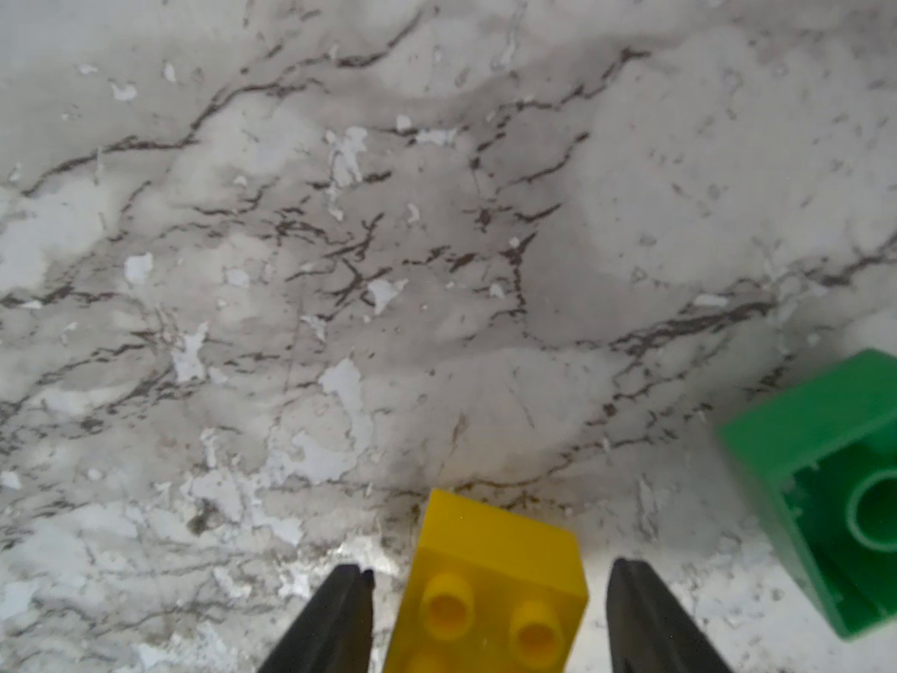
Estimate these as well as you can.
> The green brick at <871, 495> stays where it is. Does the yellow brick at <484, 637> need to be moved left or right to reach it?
Right
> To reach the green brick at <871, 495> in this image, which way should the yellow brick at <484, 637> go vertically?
Up
